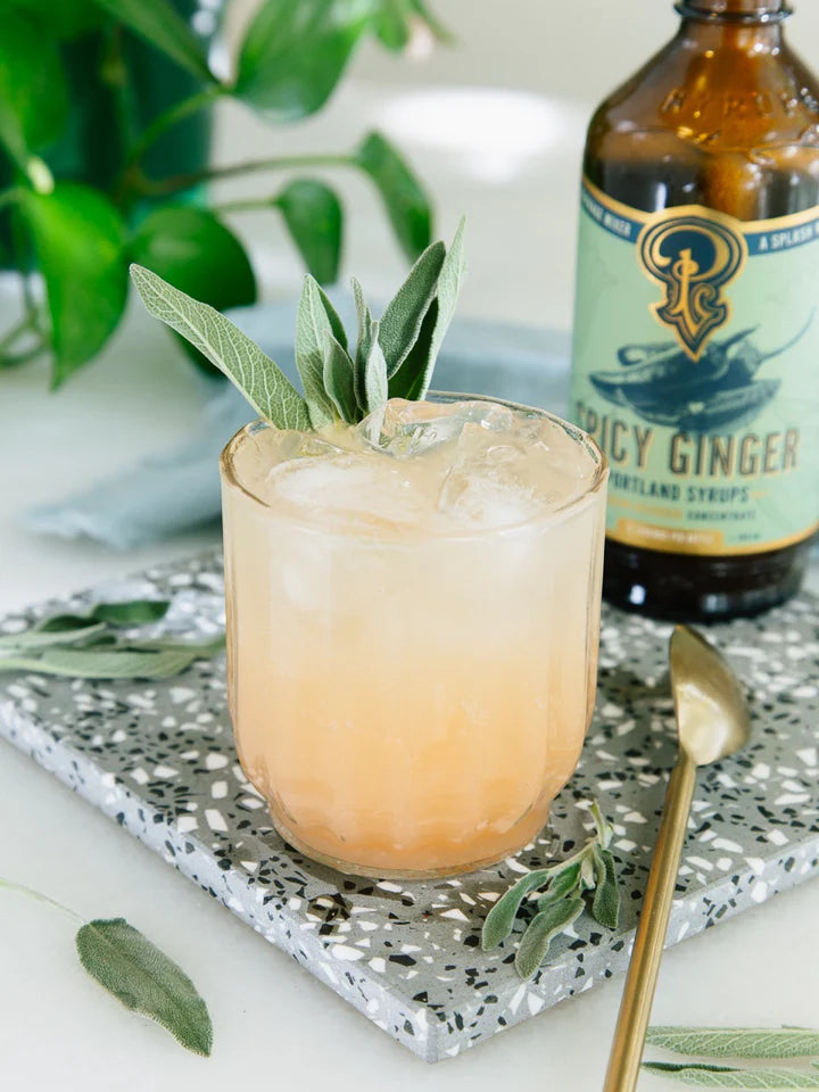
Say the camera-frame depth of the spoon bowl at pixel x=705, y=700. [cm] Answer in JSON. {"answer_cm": 58.4}
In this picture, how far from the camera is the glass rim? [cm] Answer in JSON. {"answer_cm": 48.2}
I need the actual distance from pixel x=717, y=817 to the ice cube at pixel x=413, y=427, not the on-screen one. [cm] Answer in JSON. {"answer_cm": 11.7}
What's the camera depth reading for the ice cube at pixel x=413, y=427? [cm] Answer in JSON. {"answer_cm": 51.5}
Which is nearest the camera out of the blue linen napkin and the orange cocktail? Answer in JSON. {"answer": "orange cocktail"}
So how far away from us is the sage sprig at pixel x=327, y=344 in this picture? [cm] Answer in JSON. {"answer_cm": 50.9}
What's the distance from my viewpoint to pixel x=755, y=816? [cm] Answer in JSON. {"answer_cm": 54.5}
